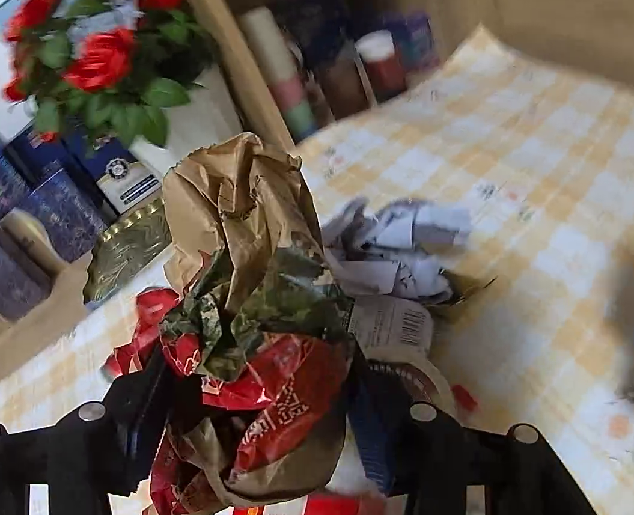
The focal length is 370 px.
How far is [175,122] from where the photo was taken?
39.2 cm

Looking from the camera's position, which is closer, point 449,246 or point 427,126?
point 449,246

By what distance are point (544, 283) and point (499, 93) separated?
1.138ft

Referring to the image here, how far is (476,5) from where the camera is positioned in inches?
20.05

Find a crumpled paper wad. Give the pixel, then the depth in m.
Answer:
(252, 303), 0.092 m

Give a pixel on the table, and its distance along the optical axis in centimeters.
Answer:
[559,183], 30.5 centimeters

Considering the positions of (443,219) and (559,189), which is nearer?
(443,219)

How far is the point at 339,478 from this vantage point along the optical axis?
0.163m

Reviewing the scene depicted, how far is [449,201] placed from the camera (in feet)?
1.122

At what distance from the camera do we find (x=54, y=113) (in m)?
0.297

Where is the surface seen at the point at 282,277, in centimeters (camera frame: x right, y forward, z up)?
(-0.9, 9.7, -0.5)

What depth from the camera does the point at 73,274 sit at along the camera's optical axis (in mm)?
560

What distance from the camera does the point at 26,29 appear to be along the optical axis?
0.773 ft

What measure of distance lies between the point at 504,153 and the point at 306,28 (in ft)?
1.695

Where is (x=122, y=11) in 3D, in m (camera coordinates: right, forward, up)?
(-0.250, 0.370, 0.339)

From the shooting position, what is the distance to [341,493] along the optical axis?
157 millimetres

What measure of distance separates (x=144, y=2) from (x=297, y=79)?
9.38 inches

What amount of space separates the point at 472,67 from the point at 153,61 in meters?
0.510

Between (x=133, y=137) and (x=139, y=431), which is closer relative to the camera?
(x=139, y=431)
